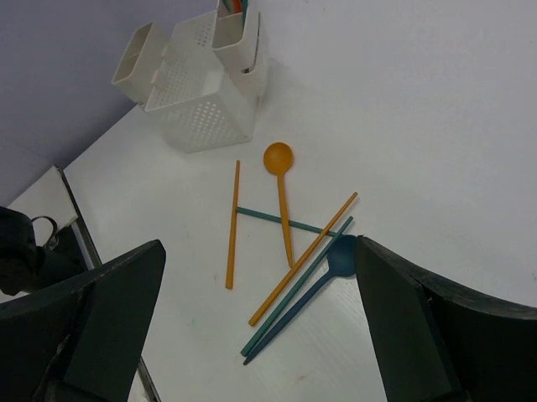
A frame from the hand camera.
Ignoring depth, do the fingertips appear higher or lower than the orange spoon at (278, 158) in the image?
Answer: Lower.
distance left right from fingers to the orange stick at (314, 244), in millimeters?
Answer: 54 to the right
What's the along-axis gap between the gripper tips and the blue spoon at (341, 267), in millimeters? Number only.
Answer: 87
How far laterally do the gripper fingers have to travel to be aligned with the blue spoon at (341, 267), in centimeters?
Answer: 8.0 to the right
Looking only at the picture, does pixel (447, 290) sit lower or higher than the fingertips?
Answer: Lower.
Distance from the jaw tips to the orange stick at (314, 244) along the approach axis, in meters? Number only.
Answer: 0.118
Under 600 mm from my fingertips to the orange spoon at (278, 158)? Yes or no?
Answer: Yes.
